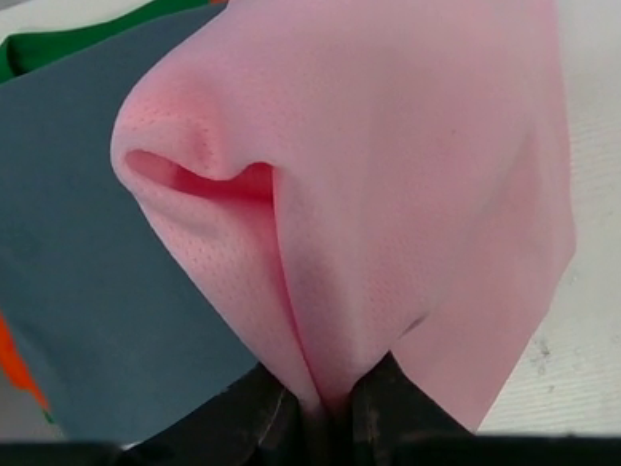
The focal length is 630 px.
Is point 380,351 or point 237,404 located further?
point 380,351

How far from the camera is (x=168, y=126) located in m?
0.091

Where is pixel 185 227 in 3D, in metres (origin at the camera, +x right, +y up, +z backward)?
(-0.018, 0.001, -0.093)

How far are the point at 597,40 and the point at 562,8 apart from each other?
0.026 metres

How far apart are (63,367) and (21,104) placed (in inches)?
5.49

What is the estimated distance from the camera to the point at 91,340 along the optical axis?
33.7 cm

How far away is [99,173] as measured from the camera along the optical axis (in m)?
0.311

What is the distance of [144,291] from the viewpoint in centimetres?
32.3

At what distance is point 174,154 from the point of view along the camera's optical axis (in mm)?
92

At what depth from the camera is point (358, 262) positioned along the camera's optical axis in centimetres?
10.6

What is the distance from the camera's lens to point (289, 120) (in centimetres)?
9.8

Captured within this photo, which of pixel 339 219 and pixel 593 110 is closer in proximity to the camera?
pixel 339 219

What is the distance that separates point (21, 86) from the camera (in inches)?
11.99

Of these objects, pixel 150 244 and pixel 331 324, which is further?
pixel 150 244

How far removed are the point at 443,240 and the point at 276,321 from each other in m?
0.053

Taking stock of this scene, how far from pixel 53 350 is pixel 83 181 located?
98 millimetres

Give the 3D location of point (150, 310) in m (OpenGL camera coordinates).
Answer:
(-0.081, -0.040, -0.325)
